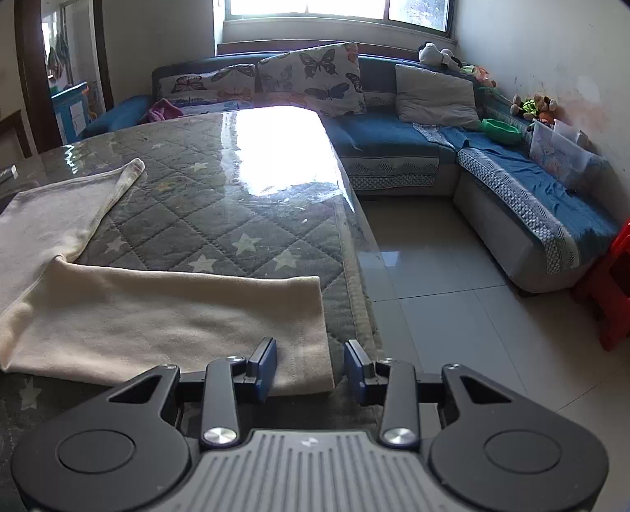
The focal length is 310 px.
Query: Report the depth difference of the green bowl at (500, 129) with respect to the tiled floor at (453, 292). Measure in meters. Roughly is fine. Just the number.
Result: 0.3
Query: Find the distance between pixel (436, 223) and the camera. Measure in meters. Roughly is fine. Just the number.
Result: 1.5
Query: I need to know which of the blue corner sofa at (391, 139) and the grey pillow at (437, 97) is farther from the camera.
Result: grey pillow
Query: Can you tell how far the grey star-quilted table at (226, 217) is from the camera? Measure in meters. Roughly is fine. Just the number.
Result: 0.3
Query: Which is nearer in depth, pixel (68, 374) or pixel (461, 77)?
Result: pixel (68, 374)
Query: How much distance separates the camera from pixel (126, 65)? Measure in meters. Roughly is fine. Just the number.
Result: 1.5
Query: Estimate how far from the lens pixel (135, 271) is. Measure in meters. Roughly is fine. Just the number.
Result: 0.2
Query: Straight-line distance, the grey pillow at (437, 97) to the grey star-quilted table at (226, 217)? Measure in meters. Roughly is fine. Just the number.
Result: 2.0
